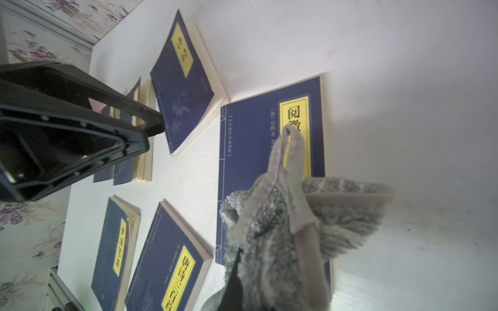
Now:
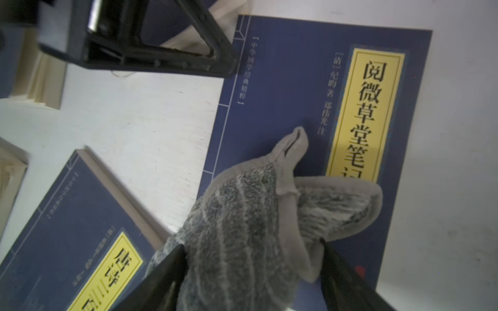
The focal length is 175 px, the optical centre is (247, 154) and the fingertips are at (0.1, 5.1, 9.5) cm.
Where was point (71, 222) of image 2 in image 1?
[161, 244]
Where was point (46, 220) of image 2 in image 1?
[150, 245]
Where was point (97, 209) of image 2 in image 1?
[171, 234]
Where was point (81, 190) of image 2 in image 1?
[163, 224]
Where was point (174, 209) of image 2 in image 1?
[209, 227]
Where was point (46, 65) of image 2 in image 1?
[144, 159]
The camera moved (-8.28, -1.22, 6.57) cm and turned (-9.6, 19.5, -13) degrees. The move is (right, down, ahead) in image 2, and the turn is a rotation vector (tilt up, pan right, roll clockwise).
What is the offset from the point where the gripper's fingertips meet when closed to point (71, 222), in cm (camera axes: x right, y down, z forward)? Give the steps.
Match in image 1: (161, 244)
Lens distortion: small, but non-square pixels can throw off triangulation
Estimated depth ≈ 16.0 cm
Right of the camera ≈ -16.2 cm
Down from the camera ≈ 5.8 cm
From the fingertips = (right, down, depth) - fingertips = (-16.2, 5.8, 16.0) - (0.1, 5.1, 9.5) = (-16.3, 0.7, 6.5) cm
If I closed now, would that point be between the fingertips? no
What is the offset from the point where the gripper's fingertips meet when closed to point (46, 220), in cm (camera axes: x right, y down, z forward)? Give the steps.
Match in image 1: (150, 245)
Lens distortion: small, but non-square pixels can throw off triangulation
Estimated depth ≈ 16.8 cm
Right of the camera ≈ -19.5 cm
Down from the camera ≈ 5.9 cm
From the fingertips = (right, down, depth) - fingertips = (-19.5, 5.9, 16.8) - (0.1, 5.1, 9.5) = (-19.6, 0.8, 7.3) cm
If I closed now, would that point be between the fingertips? no
